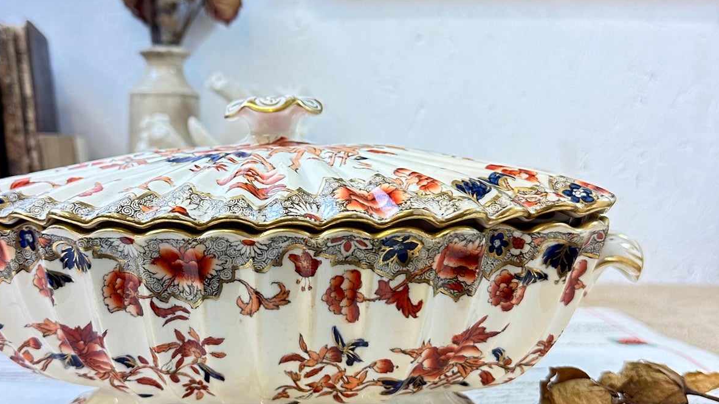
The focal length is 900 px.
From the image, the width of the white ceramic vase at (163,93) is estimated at 2.1 inches.
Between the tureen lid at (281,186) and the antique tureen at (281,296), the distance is 1.7 inches.
